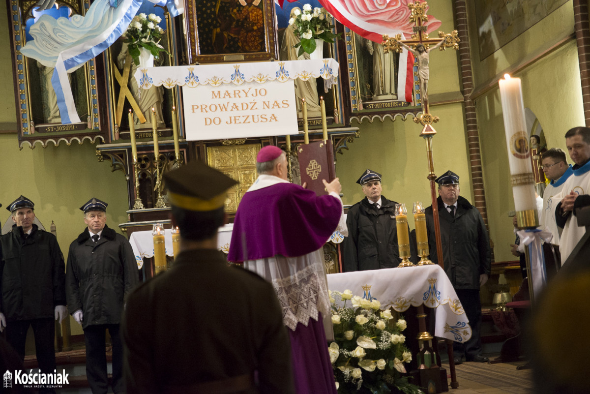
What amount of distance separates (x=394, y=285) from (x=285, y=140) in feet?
11.9

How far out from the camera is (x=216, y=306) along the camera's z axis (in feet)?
5.41

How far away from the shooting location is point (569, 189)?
4.49 metres

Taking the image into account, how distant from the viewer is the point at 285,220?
3.64m

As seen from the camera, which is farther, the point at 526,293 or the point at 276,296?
the point at 526,293

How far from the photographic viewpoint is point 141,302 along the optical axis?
5.43 feet

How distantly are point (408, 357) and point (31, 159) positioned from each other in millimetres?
5932

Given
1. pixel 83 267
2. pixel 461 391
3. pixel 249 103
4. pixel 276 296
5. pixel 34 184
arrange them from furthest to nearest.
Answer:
pixel 34 184 > pixel 249 103 > pixel 83 267 > pixel 461 391 > pixel 276 296

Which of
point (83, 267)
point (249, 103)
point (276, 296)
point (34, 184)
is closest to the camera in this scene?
point (276, 296)

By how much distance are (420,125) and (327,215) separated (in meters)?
5.80

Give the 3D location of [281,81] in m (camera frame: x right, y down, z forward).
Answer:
(-0.15, -1.28, 7.04)

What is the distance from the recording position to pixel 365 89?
7.95 meters

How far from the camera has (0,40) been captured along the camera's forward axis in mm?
8312

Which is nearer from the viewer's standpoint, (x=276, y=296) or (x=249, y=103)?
(x=276, y=296)

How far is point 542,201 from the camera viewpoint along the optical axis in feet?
20.2

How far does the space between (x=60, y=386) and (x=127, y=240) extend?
154 centimetres

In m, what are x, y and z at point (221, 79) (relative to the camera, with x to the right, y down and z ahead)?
(-0.81, -1.30, 7.04)

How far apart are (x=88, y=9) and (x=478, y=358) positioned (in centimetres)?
557

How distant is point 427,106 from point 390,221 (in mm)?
1783

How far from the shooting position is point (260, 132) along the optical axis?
6922mm

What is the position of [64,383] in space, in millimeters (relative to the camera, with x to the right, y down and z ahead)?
(-2164, 1752, 5977)

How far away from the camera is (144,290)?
1.68 m

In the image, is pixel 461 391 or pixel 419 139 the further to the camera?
pixel 419 139
